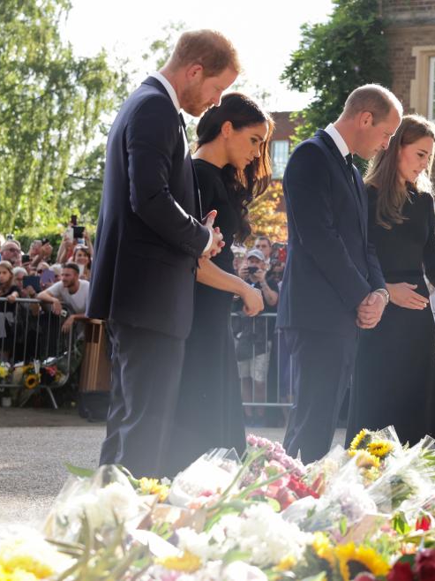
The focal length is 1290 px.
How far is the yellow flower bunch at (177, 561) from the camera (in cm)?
251.2
